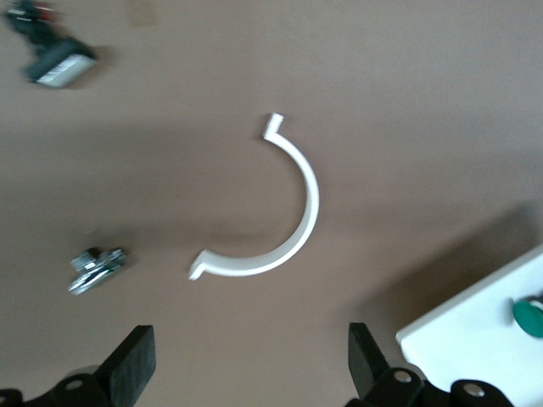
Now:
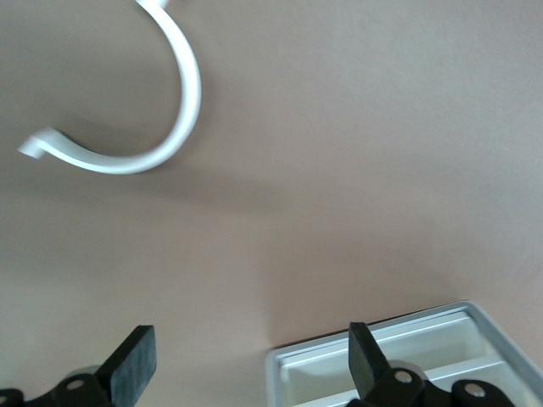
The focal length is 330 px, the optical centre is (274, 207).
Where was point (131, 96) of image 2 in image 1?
[263, 207]
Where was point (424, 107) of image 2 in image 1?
[504, 139]
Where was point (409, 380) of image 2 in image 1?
on the gripper
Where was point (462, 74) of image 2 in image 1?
[530, 103]
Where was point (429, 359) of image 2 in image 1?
out of view
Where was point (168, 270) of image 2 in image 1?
[314, 340]
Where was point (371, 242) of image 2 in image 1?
[485, 263]
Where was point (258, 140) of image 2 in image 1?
[371, 209]
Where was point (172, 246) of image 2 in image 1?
[314, 317]
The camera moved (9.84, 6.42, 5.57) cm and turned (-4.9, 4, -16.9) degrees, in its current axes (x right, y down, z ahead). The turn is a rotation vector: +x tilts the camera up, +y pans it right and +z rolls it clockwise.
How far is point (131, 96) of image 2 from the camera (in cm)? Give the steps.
Match in image 1: (263, 207)
Lens distortion: small
Corrected for the turn = (263, 207) rotated by (4.9, -4, 16.9) degrees = (245, 172)
Disparity in x = 245 - 131 = 114 px
Pixels from centre = 245 - 274 = -29 px
Depth = (focal length × move right - pixels from centre × move ahead) / disparity = (330 × 9.84 - (-29) × 5.57) / 114 = (3247.2 - (-161.53)) / 114 = 3408.73 / 114 = 29.9 cm
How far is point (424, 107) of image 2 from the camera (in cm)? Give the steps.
Match in image 1: (504, 139)
Lens distortion: small
Corrected for the turn = (504, 139) rotated by (4.9, -4, 16.9) degrees = (487, 178)
Disparity in y = 178 - 107 = 71 px
Pixels from centre = 178 - 207 = -29 px
Depth = (focal length × move down - pixels from centre × move ahead) / disparity = (330 × 6.42 - (-29) × 5.57) / 71 = (2118.6 - (-161.53)) / 71 = 2280.13 / 71 = 32.1 cm
